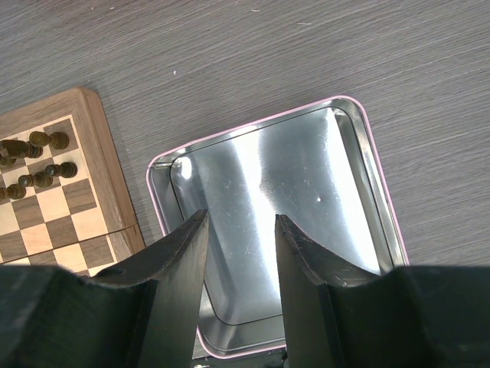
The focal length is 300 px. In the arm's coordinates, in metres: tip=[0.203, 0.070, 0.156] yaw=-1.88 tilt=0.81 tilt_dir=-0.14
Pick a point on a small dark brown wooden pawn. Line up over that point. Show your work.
Small dark brown wooden pawn: pixel (16, 192)
Spot straight below the gripper: (268, 191)
Error right in the image ≈ -0.246 m
Error up in the image ≈ -0.003 m
Image right, in the arm's axes = (cos(yaw), sin(yaw)) = (cos(-1.88), sin(-1.88)) = (-0.304, -0.953)
Image up, in the arm's axes = (-sin(yaw), cos(yaw)) = (0.953, -0.304)
Move = error right × image right + error up × image up = -0.246 × (-0.304, -0.953) + (-0.003) × (0.953, -0.304) = (0.072, 0.235) m
New position = tip + move = (0.203, 0.070) + (0.072, 0.235) = (0.275, 0.305) m
Length of the move = √(0.072² + 0.235²) = 0.246 m
Lined up before the move (within 0.02 m)? 0.246 ≥ 0.02, so no
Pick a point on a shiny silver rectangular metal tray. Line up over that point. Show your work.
Shiny silver rectangular metal tray: pixel (303, 162)
Spot straight below the gripper: (268, 191)
Error right in the image ≈ 0.032 m
Error up in the image ≈ 0.028 m
Image right, in the arm's axes = (cos(yaw), sin(yaw)) = (cos(-1.88), sin(-1.88)) = (-0.304, -0.953)
Image up, in the arm's axes = (-sin(yaw), cos(yaw)) = (0.953, -0.304)
Move = error right × image right + error up × image up = 0.032 × (-0.304, -0.953) + 0.028 × (0.953, -0.304) = (0.017, -0.039) m
New position = tip + move = (0.203, 0.070) + (0.017, -0.039) = (0.220, 0.031) m
Length of the move = √(0.017² + (-0.039)²) = 0.043 m
Lined up before the move (within 0.02 m)? 0.043 ≥ 0.02, so no
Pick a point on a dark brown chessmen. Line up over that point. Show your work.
Dark brown chessmen: pixel (58, 139)
Spot straight below the gripper: (268, 191)
Error right in the image ≈ -0.194 m
Error up in the image ≈ 0.048 m
Image right, in the arm's axes = (cos(yaw), sin(yaw)) = (cos(-1.88), sin(-1.88)) = (-0.304, -0.953)
Image up, in the arm's axes = (-sin(yaw), cos(yaw)) = (0.953, -0.304)
Move = error right × image right + error up × image up = -0.194 × (-0.304, -0.953) + 0.048 × (0.953, -0.304) = (0.105, 0.170) m
New position = tip + move = (0.203, 0.070) + (0.105, 0.170) = (0.308, 0.240) m
Length of the move = √(0.105² + 0.170²) = 0.200 m
Lined up before the move (within 0.02 m)? 0.200 ≥ 0.02, so no
